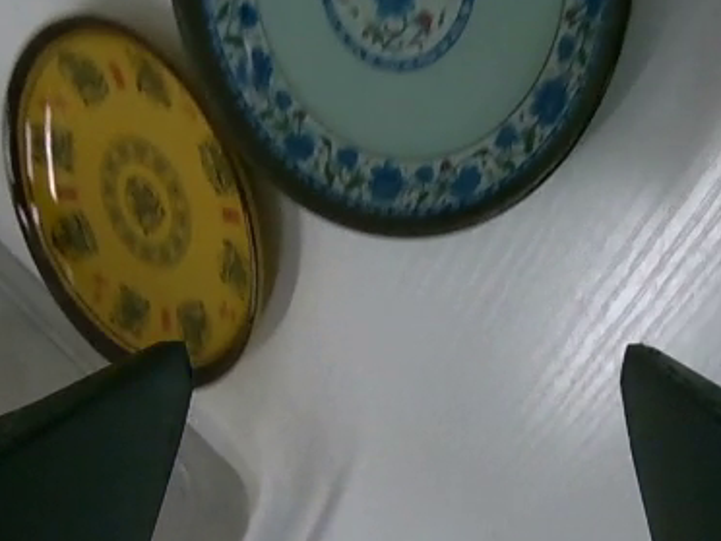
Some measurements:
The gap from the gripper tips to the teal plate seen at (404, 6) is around 11 cm.
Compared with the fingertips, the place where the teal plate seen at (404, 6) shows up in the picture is higher.
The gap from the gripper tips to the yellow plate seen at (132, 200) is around 21 cm.
